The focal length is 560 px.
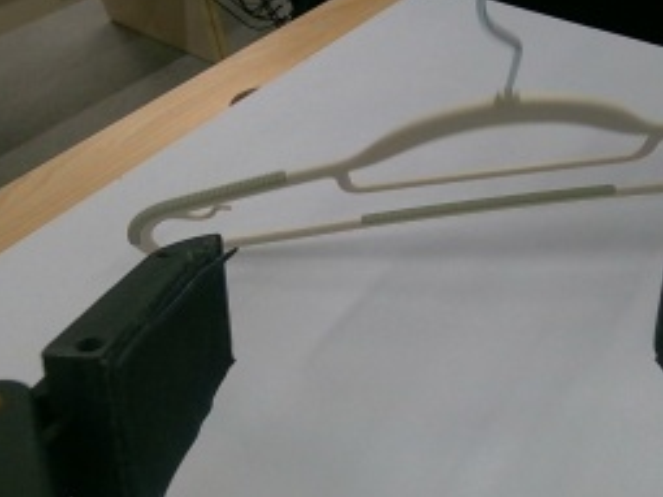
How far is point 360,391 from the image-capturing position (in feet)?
0.933

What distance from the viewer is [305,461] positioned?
26.4 centimetres

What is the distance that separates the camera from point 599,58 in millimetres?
467

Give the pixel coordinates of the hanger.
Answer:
(484, 162)

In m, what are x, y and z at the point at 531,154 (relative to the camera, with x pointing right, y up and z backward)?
(0.144, 0.067, -0.390)

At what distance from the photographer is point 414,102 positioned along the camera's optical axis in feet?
1.465

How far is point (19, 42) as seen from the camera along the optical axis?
1.895 m

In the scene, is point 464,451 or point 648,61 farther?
point 648,61

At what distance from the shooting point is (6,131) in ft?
5.093

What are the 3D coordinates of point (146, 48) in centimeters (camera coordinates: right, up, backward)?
(-57.2, 62.7, -179.5)

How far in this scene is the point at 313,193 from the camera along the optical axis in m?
0.386

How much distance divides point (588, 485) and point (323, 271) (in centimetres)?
17.8

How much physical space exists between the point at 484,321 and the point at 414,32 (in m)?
0.330

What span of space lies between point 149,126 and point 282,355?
0.921 feet

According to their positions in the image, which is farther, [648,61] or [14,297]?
[648,61]

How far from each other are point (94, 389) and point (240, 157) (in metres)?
0.364

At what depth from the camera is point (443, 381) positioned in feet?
0.926
